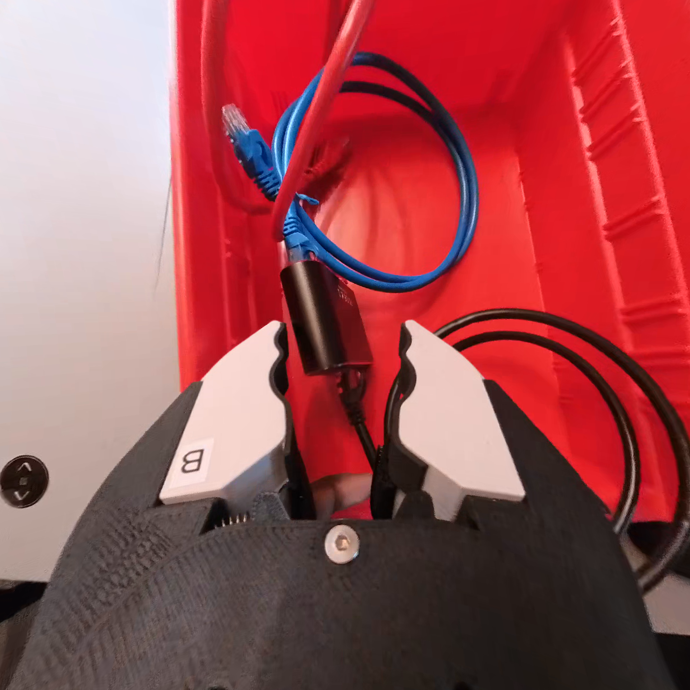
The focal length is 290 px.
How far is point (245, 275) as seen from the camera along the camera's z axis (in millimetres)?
155

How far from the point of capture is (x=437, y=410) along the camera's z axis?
0.08 metres

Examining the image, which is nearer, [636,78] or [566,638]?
[566,638]

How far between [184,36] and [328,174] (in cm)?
10.8

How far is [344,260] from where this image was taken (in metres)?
0.17

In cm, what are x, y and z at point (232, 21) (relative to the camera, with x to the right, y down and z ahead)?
(-5.9, -17.0, 15.2)

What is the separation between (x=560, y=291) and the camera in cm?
18.6

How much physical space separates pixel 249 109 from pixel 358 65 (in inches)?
2.78

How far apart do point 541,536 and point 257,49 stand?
25.0 centimetres

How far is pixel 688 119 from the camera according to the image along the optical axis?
0.394ft

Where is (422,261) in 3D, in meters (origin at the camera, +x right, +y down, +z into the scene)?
(0.056, -0.060, 0.208)

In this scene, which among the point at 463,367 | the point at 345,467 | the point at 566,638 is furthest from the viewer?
the point at 345,467

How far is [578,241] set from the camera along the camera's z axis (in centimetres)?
17.1

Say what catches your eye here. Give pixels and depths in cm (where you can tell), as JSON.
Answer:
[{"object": "red cord", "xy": [321, 112]}, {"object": "small black switch", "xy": [325, 317], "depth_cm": 13.1}, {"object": "blue ethernet cord", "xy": [463, 209]}, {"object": "red bin", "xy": [597, 224], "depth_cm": 15.8}]

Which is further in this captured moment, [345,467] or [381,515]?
[345,467]

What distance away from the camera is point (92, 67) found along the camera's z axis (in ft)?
0.77

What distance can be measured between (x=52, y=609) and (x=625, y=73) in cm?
26.7

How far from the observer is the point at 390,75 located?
0.19 meters
